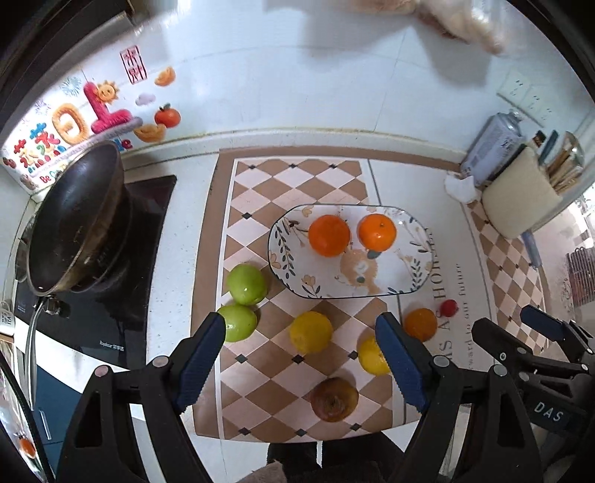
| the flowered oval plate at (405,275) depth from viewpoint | 34.9 cm |
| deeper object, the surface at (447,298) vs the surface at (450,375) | the surface at (447,298) |
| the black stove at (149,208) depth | 39.3 cm |
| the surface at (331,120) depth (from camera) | 41.6 cm |
